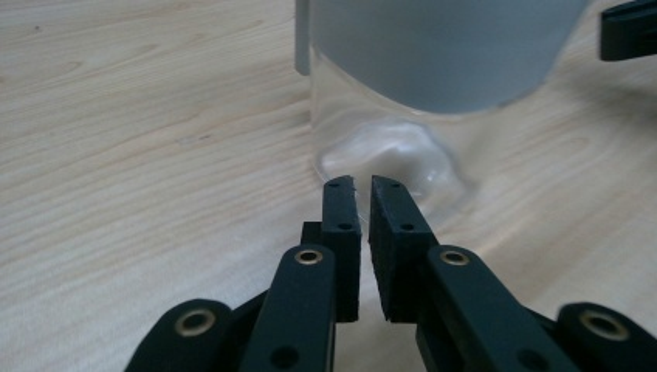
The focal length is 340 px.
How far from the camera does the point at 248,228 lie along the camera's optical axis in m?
0.145

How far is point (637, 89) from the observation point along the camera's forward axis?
232 millimetres

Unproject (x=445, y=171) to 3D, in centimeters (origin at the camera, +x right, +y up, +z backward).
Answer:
(5.8, 0.8, -16.7)

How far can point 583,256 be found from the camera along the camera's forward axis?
0.143m

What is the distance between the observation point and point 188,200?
6.05 inches

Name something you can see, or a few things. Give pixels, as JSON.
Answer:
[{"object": "clear jar", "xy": [388, 140]}]

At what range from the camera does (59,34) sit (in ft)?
0.806

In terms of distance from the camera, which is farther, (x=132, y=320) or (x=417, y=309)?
(x=132, y=320)

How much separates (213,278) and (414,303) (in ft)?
0.275

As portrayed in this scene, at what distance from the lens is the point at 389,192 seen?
0.308 feet

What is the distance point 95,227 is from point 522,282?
18.0 cm

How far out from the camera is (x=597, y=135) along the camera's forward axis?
0.645 feet

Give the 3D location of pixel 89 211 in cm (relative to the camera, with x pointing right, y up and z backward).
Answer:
(-10.7, -1.0, -14.7)

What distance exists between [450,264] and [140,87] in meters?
0.215

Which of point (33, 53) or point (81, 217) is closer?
point (81, 217)

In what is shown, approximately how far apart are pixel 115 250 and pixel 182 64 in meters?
0.144

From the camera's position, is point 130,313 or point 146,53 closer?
point 130,313

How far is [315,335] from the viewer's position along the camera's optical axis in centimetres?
4.9
